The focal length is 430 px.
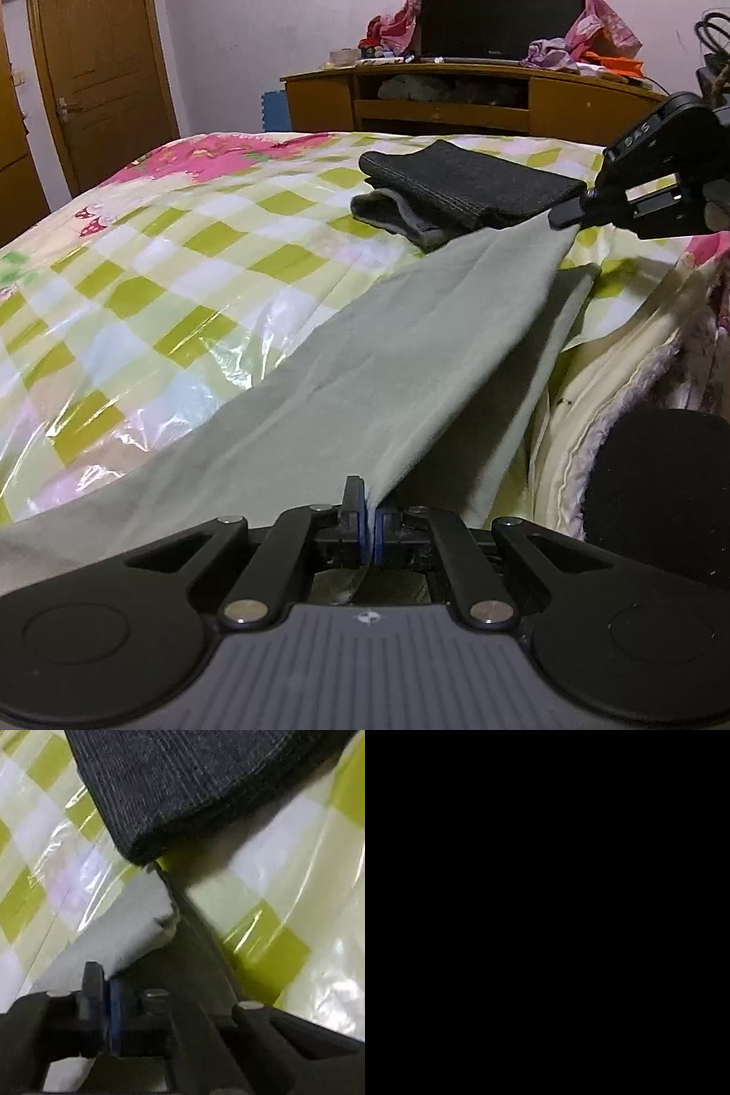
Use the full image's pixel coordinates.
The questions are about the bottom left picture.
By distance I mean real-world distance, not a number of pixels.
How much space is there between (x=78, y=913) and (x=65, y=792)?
0.418 ft

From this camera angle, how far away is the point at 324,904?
0.184 meters

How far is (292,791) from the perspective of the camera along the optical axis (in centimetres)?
21.9

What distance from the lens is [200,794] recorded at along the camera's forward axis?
0.704 feet

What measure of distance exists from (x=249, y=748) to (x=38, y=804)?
0.829 feet

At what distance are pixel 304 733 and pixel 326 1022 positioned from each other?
0.137 meters

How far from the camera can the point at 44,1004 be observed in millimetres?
92

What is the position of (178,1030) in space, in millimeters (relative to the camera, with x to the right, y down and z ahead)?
(0, 23, 84)

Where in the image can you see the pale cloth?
(125,925)

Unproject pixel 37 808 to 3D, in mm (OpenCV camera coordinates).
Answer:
(-137, -99, 393)

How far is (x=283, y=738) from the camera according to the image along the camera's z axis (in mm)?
198

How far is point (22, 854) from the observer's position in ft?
1.247

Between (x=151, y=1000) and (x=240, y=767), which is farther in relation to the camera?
(x=240, y=767)

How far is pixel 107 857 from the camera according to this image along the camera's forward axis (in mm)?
311

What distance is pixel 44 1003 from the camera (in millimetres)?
93

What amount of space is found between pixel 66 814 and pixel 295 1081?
33.7 cm

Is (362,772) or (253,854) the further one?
(253,854)

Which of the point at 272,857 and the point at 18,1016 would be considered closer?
the point at 18,1016
